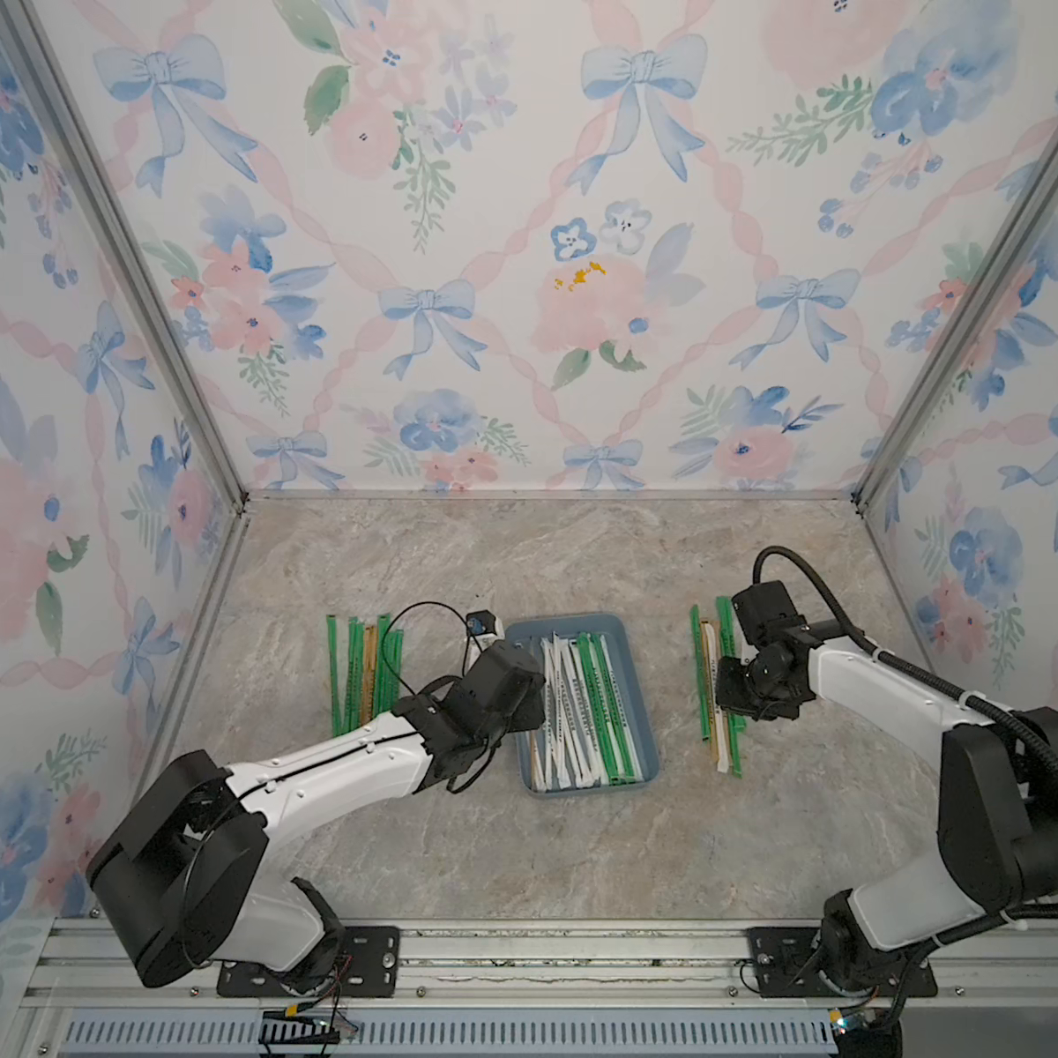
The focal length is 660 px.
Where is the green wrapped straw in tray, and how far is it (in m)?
(592, 658), 1.005 m
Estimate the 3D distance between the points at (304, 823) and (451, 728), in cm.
18.2
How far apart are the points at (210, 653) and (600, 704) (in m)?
0.611
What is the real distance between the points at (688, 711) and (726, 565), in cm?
29.7
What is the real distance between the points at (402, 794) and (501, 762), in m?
0.341
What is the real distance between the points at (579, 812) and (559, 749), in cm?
8.5
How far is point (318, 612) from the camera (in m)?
1.069
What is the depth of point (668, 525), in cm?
119.8
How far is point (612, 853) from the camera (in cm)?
84.1
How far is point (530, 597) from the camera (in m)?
1.090
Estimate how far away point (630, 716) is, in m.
0.958
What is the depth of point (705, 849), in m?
0.843
